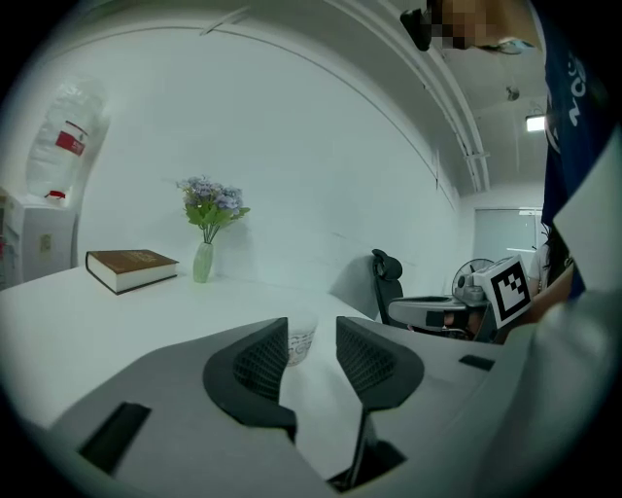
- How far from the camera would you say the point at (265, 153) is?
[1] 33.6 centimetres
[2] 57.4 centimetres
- [2] 57.4 centimetres
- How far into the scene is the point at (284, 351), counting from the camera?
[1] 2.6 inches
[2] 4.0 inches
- [2] 4.0 inches
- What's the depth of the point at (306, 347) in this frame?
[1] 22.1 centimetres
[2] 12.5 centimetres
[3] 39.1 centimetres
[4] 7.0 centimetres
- [1] 22.1 centimetres
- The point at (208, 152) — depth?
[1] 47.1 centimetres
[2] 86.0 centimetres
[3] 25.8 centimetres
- [1] 47.1 centimetres
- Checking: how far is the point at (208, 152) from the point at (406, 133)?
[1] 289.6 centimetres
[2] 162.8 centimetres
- [2] 162.8 centimetres
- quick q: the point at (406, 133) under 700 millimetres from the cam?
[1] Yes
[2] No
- [2] No
